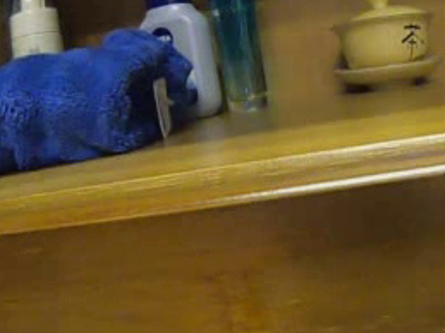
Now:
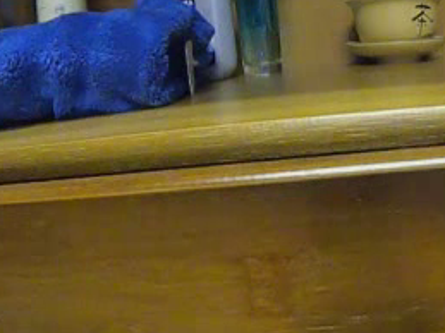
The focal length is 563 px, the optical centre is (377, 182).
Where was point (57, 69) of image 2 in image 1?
[13, 117]
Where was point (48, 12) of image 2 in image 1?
[19, 55]
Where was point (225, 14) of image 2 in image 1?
[205, 48]
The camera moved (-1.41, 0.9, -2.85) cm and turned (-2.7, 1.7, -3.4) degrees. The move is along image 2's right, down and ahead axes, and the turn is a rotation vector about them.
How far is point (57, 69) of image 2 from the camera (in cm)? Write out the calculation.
Same point in image 1: (13, 117)
Lens distortion: too large to triangulate
Estimated depth: about 24.5 cm
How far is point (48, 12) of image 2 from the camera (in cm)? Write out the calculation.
Same point in image 1: (19, 55)
Lens distortion: too large to triangulate
Estimated depth: about 41.0 cm
